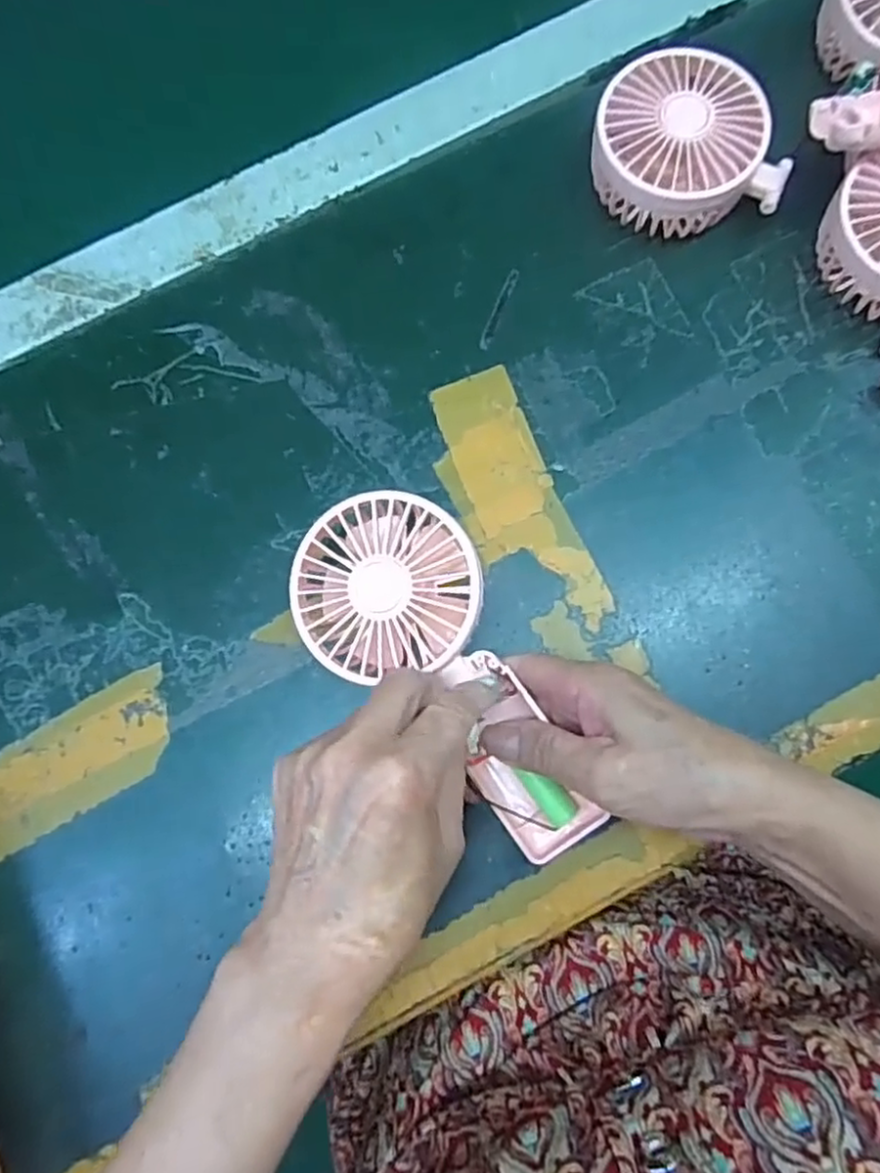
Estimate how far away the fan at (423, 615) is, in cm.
31.8
